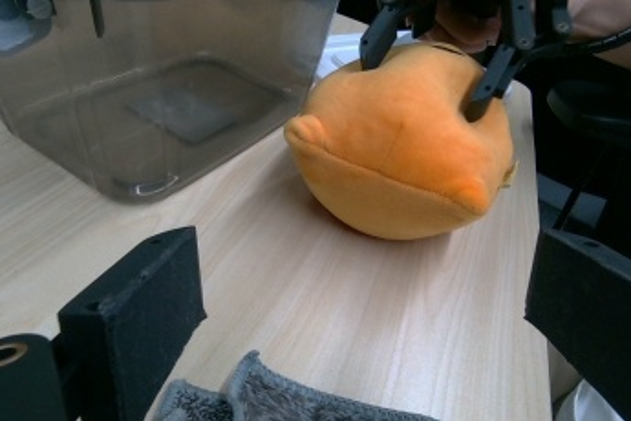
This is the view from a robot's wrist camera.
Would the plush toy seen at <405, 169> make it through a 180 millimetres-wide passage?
yes

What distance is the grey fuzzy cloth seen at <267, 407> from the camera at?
Close to 155 millimetres.

